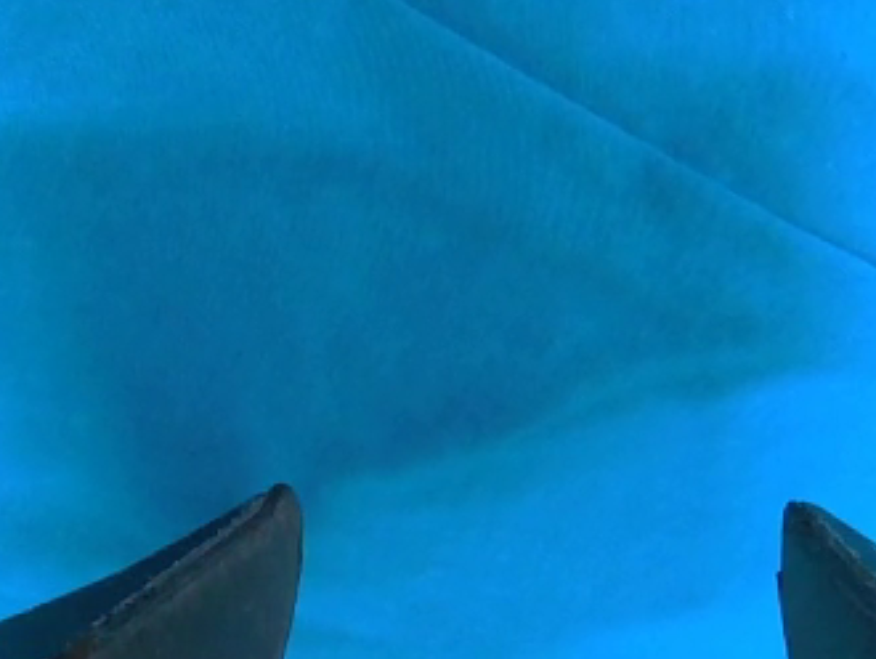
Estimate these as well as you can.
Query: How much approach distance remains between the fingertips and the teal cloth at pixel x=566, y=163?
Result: 1.5 inches along the approach axis.
